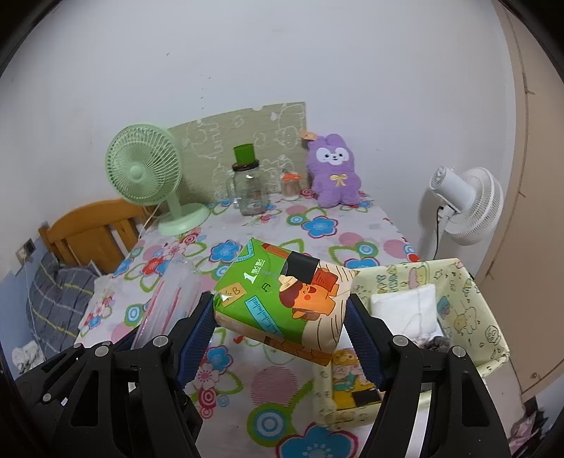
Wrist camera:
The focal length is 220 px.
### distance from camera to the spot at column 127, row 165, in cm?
The spot at column 127, row 165 sits about 38.9 centimeters away.

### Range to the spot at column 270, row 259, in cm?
I'd estimate 12.2 centimeters.

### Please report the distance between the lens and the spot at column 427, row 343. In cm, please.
I'd say 18.5 centimeters.

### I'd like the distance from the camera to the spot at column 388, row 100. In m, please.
Depth: 0.515 meters.

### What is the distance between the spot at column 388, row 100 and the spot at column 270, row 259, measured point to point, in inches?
Around 27.4 inches.

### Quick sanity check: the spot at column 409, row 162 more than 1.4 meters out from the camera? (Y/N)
N

